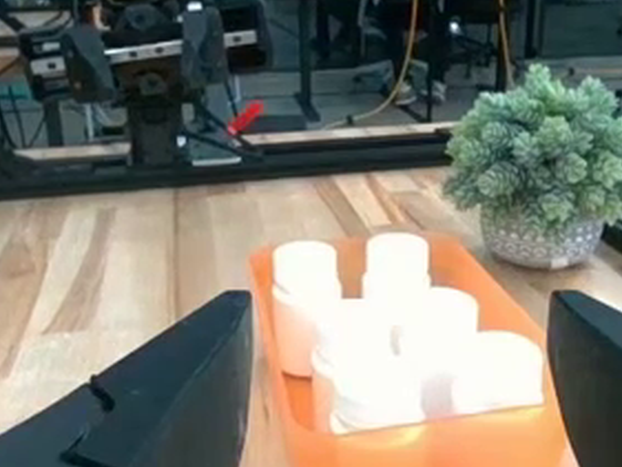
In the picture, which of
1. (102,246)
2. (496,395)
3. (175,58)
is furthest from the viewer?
(102,246)

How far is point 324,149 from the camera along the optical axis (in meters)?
0.83

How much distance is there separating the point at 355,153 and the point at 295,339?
16.91 inches

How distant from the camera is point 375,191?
729 mm

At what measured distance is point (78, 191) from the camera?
2.435ft

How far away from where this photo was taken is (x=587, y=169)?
0.48 meters

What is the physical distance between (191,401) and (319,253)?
1.116ft

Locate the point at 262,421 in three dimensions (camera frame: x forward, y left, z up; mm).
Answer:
(399, 26, -103)

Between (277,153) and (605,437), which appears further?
(277,153)

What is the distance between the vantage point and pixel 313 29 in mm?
4121

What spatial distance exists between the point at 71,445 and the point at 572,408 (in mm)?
67

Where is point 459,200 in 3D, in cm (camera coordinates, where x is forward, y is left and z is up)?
(54.1, -11.3, 2.5)

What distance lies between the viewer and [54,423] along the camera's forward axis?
67 mm

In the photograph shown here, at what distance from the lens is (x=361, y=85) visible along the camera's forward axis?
4232 millimetres

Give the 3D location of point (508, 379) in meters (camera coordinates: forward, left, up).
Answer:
(0.303, -0.084, -0.062)

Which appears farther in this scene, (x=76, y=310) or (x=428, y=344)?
(x=76, y=310)

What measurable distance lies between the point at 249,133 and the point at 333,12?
3.39 metres

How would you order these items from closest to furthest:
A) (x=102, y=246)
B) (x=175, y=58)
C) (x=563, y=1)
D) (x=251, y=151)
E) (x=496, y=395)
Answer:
1. (x=496, y=395)
2. (x=175, y=58)
3. (x=102, y=246)
4. (x=251, y=151)
5. (x=563, y=1)

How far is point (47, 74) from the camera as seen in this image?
0.55 metres

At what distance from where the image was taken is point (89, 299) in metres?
0.53

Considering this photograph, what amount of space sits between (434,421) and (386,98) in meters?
4.00

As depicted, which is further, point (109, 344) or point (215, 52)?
point (215, 52)

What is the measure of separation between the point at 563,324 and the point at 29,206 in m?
0.69
